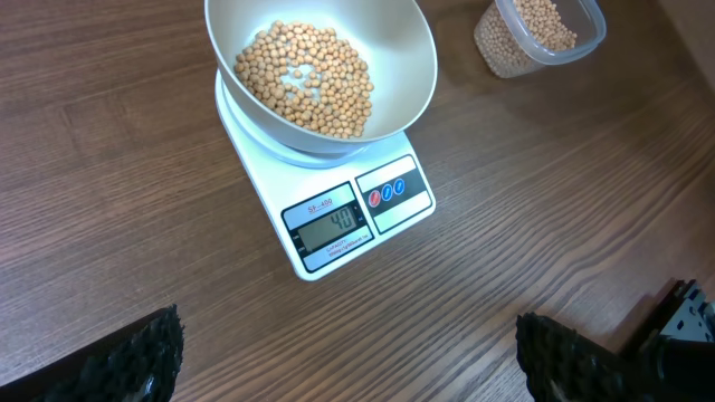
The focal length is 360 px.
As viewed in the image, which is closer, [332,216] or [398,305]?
[332,216]

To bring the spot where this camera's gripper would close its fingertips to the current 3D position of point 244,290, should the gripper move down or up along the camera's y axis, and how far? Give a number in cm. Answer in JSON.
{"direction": "down", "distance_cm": 3.5}

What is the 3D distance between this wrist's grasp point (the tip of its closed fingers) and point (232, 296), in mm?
207

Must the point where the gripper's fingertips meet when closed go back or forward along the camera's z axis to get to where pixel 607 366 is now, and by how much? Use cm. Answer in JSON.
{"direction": "back", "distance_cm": 2.8}

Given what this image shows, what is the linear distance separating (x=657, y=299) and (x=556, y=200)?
195 mm

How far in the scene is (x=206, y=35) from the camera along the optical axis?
321 mm

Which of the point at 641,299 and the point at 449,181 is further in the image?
the point at 641,299

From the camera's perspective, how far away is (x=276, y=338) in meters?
0.279

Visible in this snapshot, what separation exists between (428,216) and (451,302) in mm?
85

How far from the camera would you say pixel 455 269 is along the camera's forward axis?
1.171ft

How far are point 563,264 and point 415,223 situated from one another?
198 millimetres

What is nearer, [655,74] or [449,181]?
[449,181]

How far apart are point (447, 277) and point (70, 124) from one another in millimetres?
336

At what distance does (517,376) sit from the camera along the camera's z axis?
353 millimetres

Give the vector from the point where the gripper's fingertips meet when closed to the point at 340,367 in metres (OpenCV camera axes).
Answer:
(-0.013, 0.100, 0.197)

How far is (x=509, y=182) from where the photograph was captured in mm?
415

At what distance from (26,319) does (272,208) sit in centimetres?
16.8

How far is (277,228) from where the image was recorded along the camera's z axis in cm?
28.1

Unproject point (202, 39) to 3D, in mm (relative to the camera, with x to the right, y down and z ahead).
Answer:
(-138, -144, 319)

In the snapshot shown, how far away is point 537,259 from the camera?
0.401 m

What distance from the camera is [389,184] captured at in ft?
1.084

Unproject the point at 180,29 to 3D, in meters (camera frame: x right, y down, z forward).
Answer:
(-0.155, -0.151, 0.313)

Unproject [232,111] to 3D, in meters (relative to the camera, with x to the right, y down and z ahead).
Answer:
(-0.095, -0.069, 0.273)

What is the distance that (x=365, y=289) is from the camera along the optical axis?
31.7cm

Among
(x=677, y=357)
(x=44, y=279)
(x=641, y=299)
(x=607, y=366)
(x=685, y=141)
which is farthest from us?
(x=685, y=141)

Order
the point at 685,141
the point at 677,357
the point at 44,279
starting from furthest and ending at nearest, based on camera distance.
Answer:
the point at 685,141 → the point at 677,357 → the point at 44,279

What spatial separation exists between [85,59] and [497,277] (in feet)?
1.359
